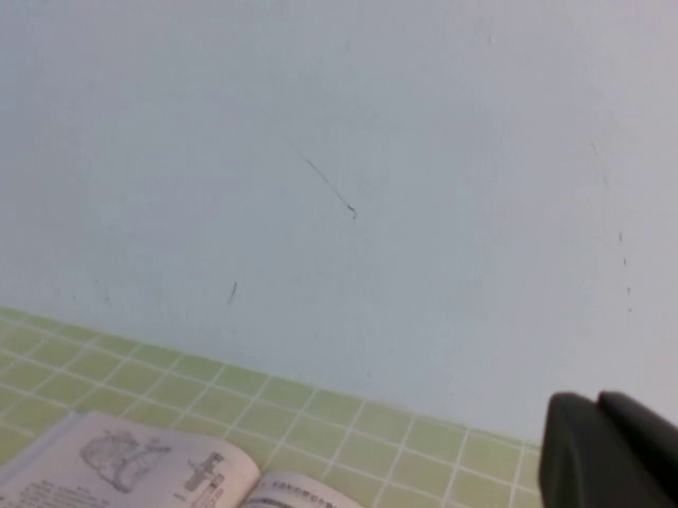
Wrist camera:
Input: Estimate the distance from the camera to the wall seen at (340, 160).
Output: ~45.0 cm.
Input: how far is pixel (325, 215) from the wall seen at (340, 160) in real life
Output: ~4.7 cm.
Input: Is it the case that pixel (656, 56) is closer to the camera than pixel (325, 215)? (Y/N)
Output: Y.
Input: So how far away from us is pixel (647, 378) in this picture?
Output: ~45.4 cm.
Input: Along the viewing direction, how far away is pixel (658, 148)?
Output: ~37.5 cm.
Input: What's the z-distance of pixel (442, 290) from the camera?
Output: ~47.6 cm.
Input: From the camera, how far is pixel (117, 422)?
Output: ~52.7 cm.
